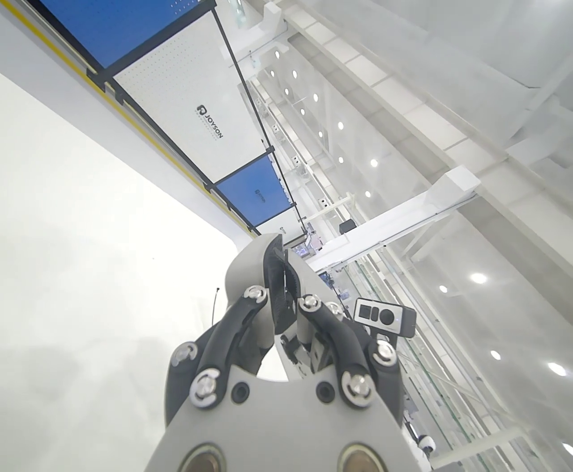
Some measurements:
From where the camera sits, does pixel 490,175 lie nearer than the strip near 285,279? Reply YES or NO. NO
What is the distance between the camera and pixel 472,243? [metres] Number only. 2.841
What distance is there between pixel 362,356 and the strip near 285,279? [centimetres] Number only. 6.4
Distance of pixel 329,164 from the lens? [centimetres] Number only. 518.5
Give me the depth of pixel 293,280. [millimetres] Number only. 111
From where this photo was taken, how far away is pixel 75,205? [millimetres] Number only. 255
